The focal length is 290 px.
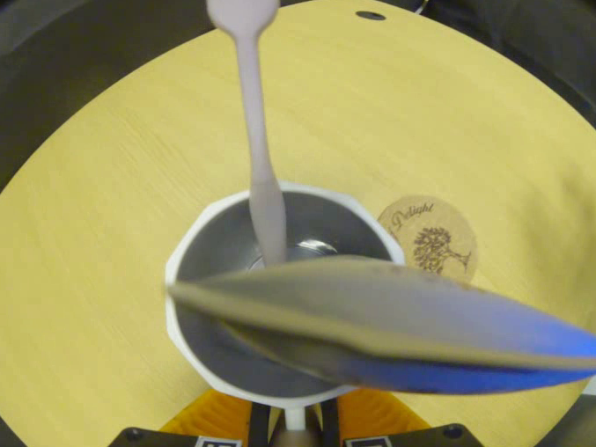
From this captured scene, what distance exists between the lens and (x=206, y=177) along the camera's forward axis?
26.6 centimetres

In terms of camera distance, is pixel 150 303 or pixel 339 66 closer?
pixel 150 303

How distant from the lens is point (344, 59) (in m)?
0.336

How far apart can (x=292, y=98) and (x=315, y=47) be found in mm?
136

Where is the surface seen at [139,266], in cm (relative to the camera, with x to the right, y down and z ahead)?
(-15.6, 4.5, 24.3)

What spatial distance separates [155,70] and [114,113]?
0.099 meters

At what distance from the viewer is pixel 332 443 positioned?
0.203ft

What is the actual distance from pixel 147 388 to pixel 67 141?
1.275 feet

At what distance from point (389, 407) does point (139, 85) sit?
475 mm

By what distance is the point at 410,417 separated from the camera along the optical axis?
7.3 centimetres

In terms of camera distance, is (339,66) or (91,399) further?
(339,66)

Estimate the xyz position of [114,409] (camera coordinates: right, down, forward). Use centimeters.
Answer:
(-20.0, 22.2, 18.9)

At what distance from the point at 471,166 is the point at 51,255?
0.528m

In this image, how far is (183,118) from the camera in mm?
296

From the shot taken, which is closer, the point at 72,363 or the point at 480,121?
the point at 72,363

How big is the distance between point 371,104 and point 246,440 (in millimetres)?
360

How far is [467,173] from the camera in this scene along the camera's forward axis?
0.280 metres

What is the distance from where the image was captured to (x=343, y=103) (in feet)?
1.005

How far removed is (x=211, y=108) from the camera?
29.9 cm

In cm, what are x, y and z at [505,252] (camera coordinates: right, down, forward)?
(22.8, 2.9, 24.7)

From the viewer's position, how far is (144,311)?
0.759 ft
